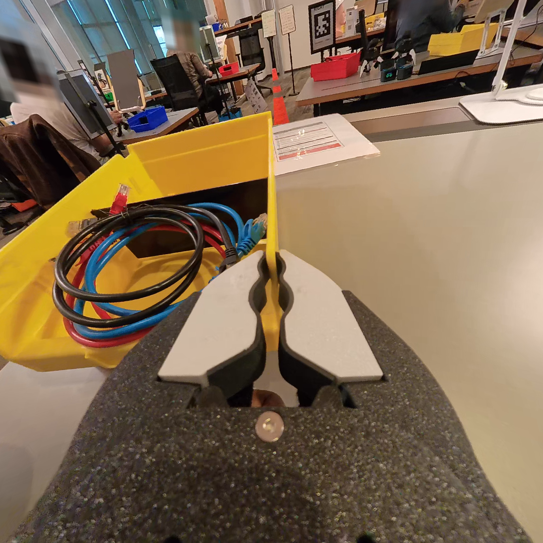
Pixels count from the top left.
Please tell me the depth of point (x=312, y=79) as seen from the camera. Measure in centimeters. Answer in JSON.
Answer: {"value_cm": 178.5}
Between point (x=327, y=46) and the yellow bin near (x=202, y=164), which is further from where the shot was taken? Answer in JSON.
Answer: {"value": "point (x=327, y=46)"}
Ranking point (x=73, y=231) and point (x=459, y=377) by distance from the camera, which comes out farther? Answer in JSON.
Answer: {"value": "point (x=73, y=231)"}
What is the distance between point (x=459, y=377) and the yellow bin near (x=202, y=164), measured point to point in centimeters? Answer in JSON.
Answer: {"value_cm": 38.1}
i need the depth for point (x=206, y=116)
Measure in centimeters. Answer in JSON.
Answer: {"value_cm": 434.4}
